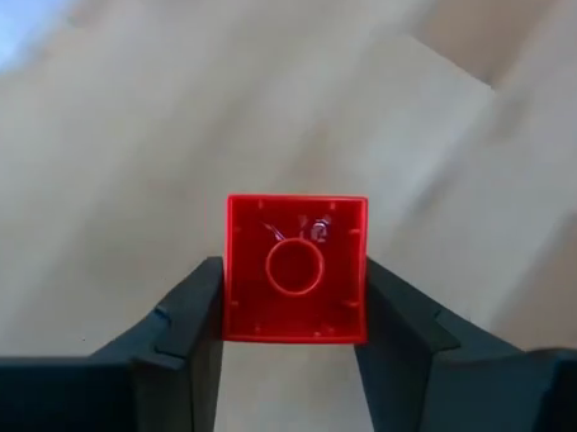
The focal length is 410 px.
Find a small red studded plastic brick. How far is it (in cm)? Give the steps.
Location: (294, 270)
Endpoints: (294, 342), (298, 195)
Size in pixels = √((298 − 294)² + (342 − 195)²) = 147 px
Real size ≈ 3.2 cm
Distance from the camera = focal length × real size / size in pixels = 410 × 3.2 / 147 = 8.9 cm
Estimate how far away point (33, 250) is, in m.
0.147
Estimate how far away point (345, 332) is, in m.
0.089
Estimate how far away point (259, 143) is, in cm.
14.5
